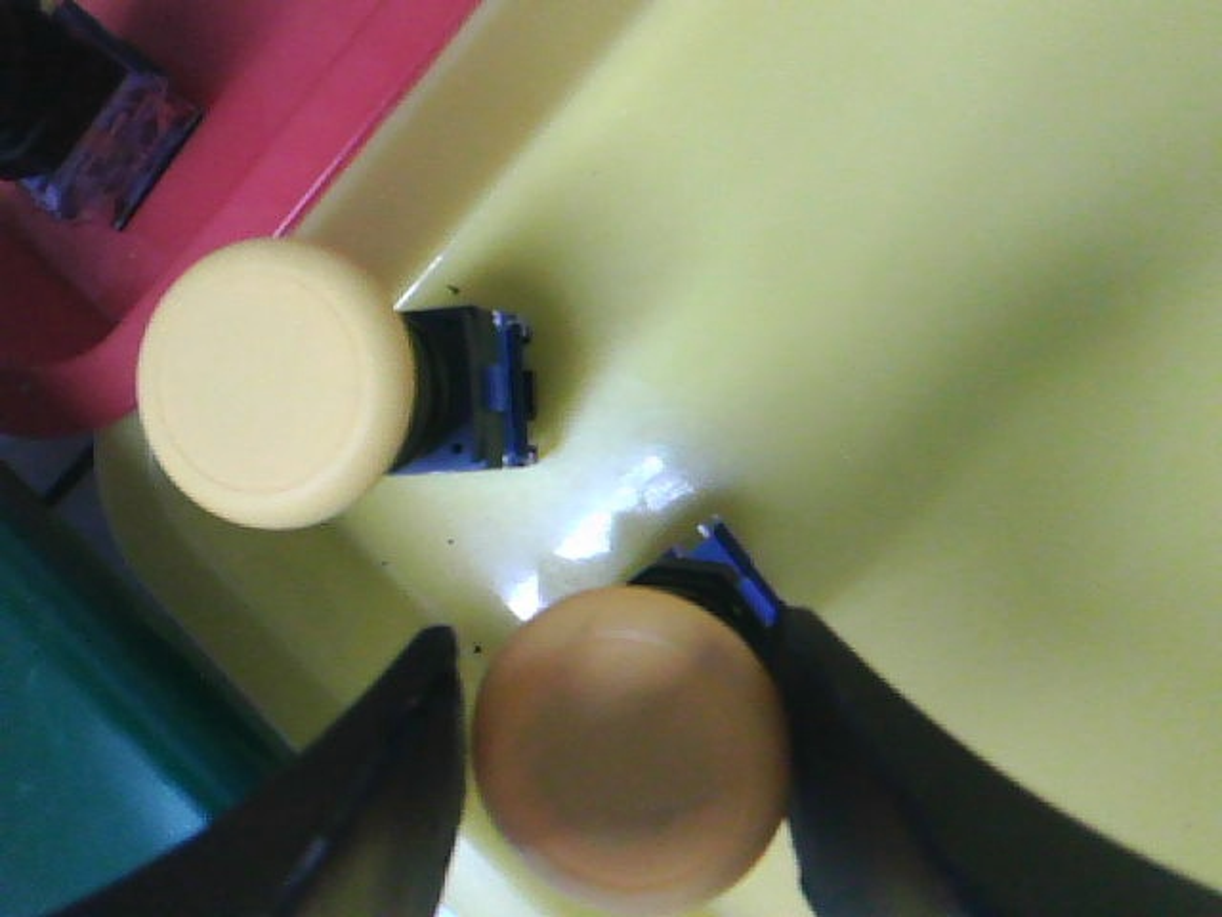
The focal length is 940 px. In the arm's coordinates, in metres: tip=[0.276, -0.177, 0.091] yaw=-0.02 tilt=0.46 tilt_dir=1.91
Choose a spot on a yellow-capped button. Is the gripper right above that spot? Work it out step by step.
Yellow-capped button: at (631, 747)
Spot straight below the gripper: (629, 694)
Error right in the picture ≈ 0.003 m
Error up in the picture ≈ -0.003 m
Picture right, in the arm's axes = (cos(yaw), sin(yaw)) = (cos(-0.02), sin(-0.02)) = (1.000, -0.020)
Picture up, in the arm's axes = (-sin(yaw), cos(yaw)) = (0.020, 1.000)
Move = error right × picture right + error up × picture up = 0.003 × (1.000, -0.020) + (-0.003) × (0.020, 1.000) = (0.003, -0.003) m
New position = tip + move = (0.276, -0.177) + (0.003, -0.003) = (0.279, -0.180) m
Distance to move = √(0.003² + (-0.003)²) = 0.004 m
Lined up (within 0.02 m)? 0.004 < 0.02, so yes
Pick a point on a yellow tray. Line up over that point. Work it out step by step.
Yellow tray: at (917, 287)
Spot straight below the gripper: (629, 694)
Error right in the picture ≈ 0.047 m
Error up in the picture ≈ 0.064 m
Picture right, in the arm's axes = (cos(yaw), sin(yaw)) = (cos(-0.02), sin(-0.02)) = (1.000, -0.020)
Picture up, in the arm's axes = (-sin(yaw), cos(yaw)) = (0.020, 1.000)
Move = error right × picture right + error up × picture up = 0.047 × (1.000, -0.020) + 0.064 × (0.020, 1.000) = (0.048, 0.063) m
New position = tip + move = (0.276, -0.177) + (0.048, 0.063) = (0.324, -0.114) m
Distance to move = √(0.048² + 0.063²) = 0.079 m
Lined up before the move (within 0.02 m)? 0.079 ≥ 0.02, so no
